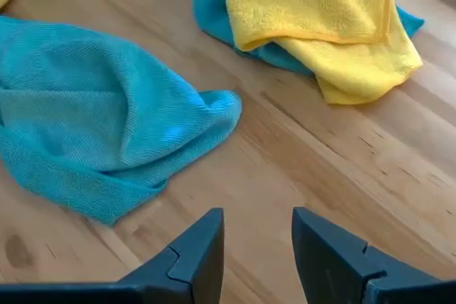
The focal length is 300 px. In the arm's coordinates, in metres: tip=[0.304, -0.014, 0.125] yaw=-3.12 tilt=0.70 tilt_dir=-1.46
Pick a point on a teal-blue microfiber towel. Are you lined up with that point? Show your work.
Teal-blue microfiber towel: at (98, 121)
Spot straight below the gripper: (260, 248)
Gap right in the picture ≈ -0.138 m
Gap up in the picture ≈ 0.105 m
Picture right, in the arm's axes = (cos(yaw), sin(yaw)) = (cos(-3.12), sin(-3.12)) = (-1.000, -0.022)
Picture up, in the arm's axes = (-sin(yaw), cos(yaw)) = (0.022, -1.000)
Move = gap right * picture right + gap up * picture up = -0.138 * (-1.000, -0.022) + 0.105 * (0.022, -1.000) = (0.140, -0.102) m
Target = tip + move = (0.304, -0.014) + (0.140, -0.102) = (0.444, -0.116) m
Distance to move = sqrt(0.140^2 + (-0.102)^2) = 0.173 m
Lined up (within 0.02 m)? 0.173 >= 0.02, so no
